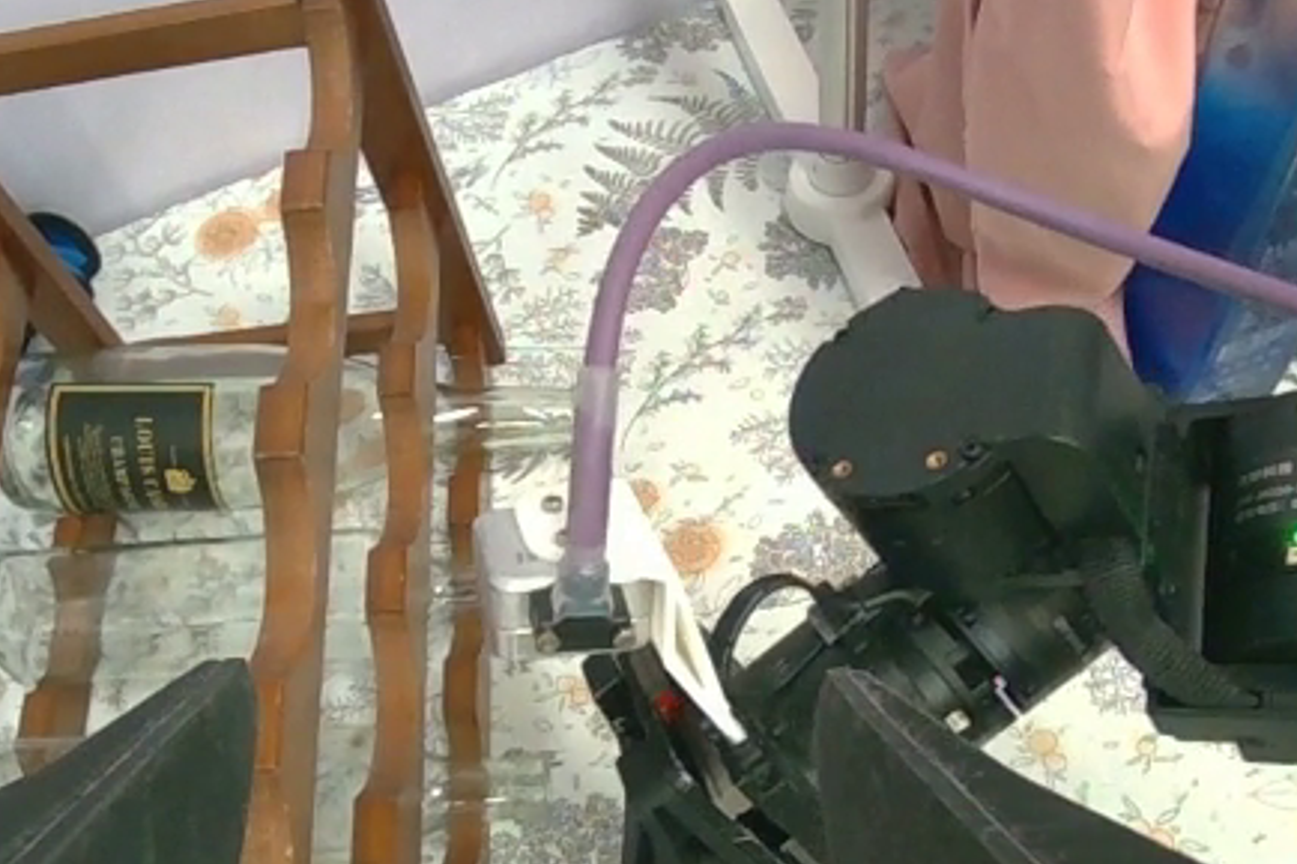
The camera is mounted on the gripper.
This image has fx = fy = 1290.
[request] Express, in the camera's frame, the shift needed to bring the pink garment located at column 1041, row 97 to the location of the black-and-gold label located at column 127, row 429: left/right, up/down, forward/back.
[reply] Left 37.7 centimeters, down 10.5 centimeters, forward 16.1 centimeters.
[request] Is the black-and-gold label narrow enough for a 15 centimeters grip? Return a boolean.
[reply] True
